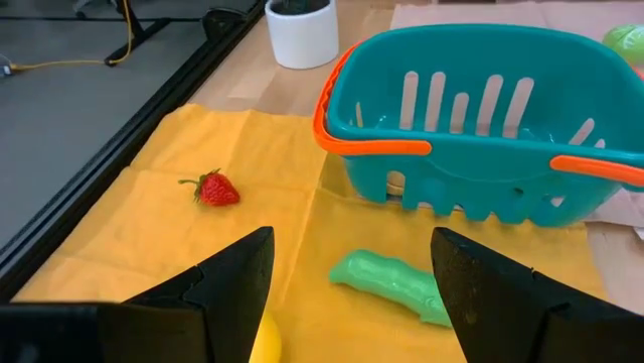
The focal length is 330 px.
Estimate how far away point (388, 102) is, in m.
0.335
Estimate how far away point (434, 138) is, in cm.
18.7
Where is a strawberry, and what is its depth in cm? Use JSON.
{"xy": [211, 189], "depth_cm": 28.8}
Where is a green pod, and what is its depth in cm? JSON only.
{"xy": [390, 284], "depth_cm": 21.5}
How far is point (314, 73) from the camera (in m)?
0.448
